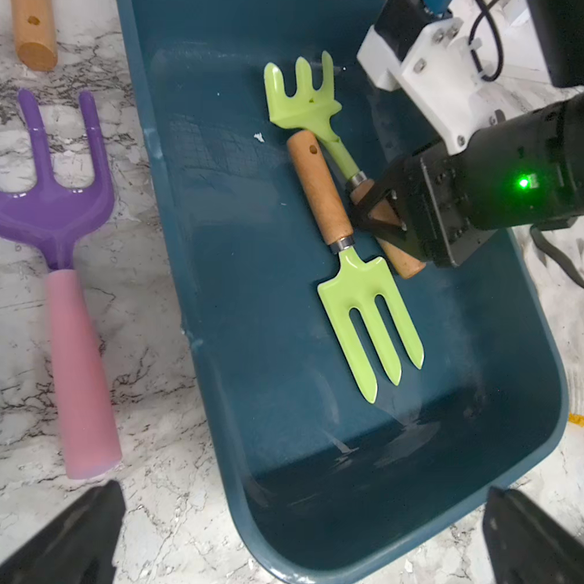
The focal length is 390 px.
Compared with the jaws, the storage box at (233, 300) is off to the left.
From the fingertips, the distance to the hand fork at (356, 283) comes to 0.22 m.
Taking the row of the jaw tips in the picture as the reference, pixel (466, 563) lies below it.
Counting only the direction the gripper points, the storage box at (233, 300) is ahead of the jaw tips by 0.17 m.
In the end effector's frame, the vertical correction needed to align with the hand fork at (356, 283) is 0.05 m down.
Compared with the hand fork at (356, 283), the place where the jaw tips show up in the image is lower.
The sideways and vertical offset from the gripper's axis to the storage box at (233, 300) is 0.05 m to the left and 0.04 m down.
